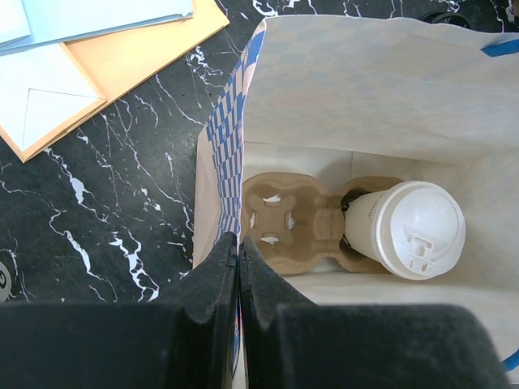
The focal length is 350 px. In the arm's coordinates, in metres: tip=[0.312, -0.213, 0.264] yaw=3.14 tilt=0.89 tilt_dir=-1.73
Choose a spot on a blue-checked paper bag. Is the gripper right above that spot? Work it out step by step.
Blue-checked paper bag: at (383, 99)
Spot straight below the gripper: (197, 213)
Offset right in the picture ≈ 0.105 m
Offset up in the picture ≈ 0.080 m
Picture right, in the arm's axes = (cos(yaw), sin(yaw)) = (cos(3.14), sin(3.14)) = (-1.000, 0.002)
Picture up, in the arm's axes = (-sin(yaw), cos(yaw)) = (-0.002, -1.000)
Move = offset right * picture right + offset up * picture up = 0.105 * (-1.000, 0.002) + 0.080 * (-0.002, -1.000) = (-0.105, -0.080) m
New position = tip + move = (0.312, -0.213) + (-0.105, -0.080) = (0.207, -0.293) m
Distance to move = sqrt((-0.105)^2 + (-0.080)^2) = 0.132 m
Lined up (within 0.02 m)? 0.132 >= 0.02, so no
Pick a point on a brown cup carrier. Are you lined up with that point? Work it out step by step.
Brown cup carrier: at (293, 215)
Spot straight below the gripper: (197, 213)
Offset right in the picture ≈ 0.111 m
Offset up in the picture ≈ -0.002 m
Picture right, in the arm's axes = (cos(yaw), sin(yaw)) = (cos(3.14), sin(3.14)) = (-1.000, 0.002)
Picture up, in the arm's axes = (-sin(yaw), cos(yaw)) = (-0.002, -1.000)
Move = offset right * picture right + offset up * picture up = 0.111 * (-1.000, 0.002) + (-0.002) * (-0.002, -1.000) = (-0.111, 0.002) m
New position = tip + move = (0.312, -0.213) + (-0.111, 0.002) = (0.201, -0.211) m
Distance to move = sqrt((-0.111)^2 + 0.002^2) = 0.111 m
Lined up (within 0.02 m)? 0.111 >= 0.02, so no
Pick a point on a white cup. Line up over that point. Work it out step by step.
White cup: at (405, 224)
Spot straight below the gripper: (197, 213)
Offset right in the picture ≈ 0.169 m
Offset up in the picture ≈ -0.006 m
Picture right, in the arm's axes = (cos(yaw), sin(yaw)) = (cos(3.14), sin(3.14)) = (-1.000, 0.002)
Picture up, in the arm's axes = (-sin(yaw), cos(yaw)) = (-0.002, -1.000)
Move = offset right * picture right + offset up * picture up = 0.169 * (-1.000, 0.002) + (-0.006) * (-0.002, -1.000) = (-0.169, 0.006) m
New position = tip + move = (0.312, -0.213) + (-0.169, 0.006) = (0.143, -0.207) m
Distance to move = sqrt((-0.169)^2 + 0.006^2) = 0.169 m
Already lined up (within 0.02 m)? 0.169 >= 0.02, so no
